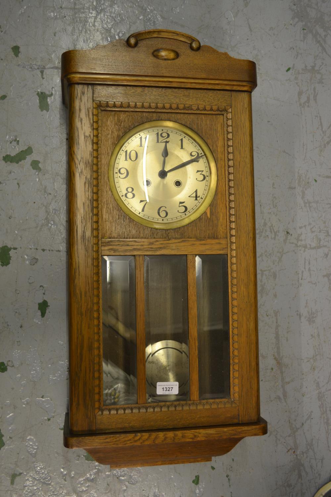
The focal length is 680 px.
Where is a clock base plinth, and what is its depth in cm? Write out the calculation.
Position in the image: (162, 444)
Edges: (66, 447), (266, 432)
Apparent size = √((266 - 66)² + (447 - 432)²) = 201 px
Physical size ≈ 35.0 cm
Depth = focal length · physical size / apparent size = 680 · 35.0 / 201 = 118.4 cm
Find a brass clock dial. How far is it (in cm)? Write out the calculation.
Position in the image: (163, 174)
Edges: (122, 137), (203, 211)
Apparent size = √((203 - 122)² + (211 - 137)²) = 110 px
Physical size ≈ 19.5 cm
Depth = focal length · physical size / apparent size = 680 · 19.5 / 110 = 120.5 cm
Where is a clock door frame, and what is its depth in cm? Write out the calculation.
Position in the image: (138, 245)
Edges: (158, 89), (160, 427)
Apparent size = √((160 - 158)² + (427 - 89)²) = 338 px
Physical size ≈ 58.9 cm
Depth = focal length · physical size / apparent size = 680 · 58.9 / 338 = 118.5 cm
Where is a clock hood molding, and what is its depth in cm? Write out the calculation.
Position in the image: (156, 67)
Edges: (61, 62), (254, 67)
Apparent size = √((254 - 61)² + (67 - 62)²) = 193 px
Physical size ≈ 34.1 cm
Depth = focal length · physical size / apparent size = 680 · 34.1 / 193 = 120.1 cm
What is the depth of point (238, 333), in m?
1.195
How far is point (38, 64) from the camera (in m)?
1.330
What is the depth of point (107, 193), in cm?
118.2
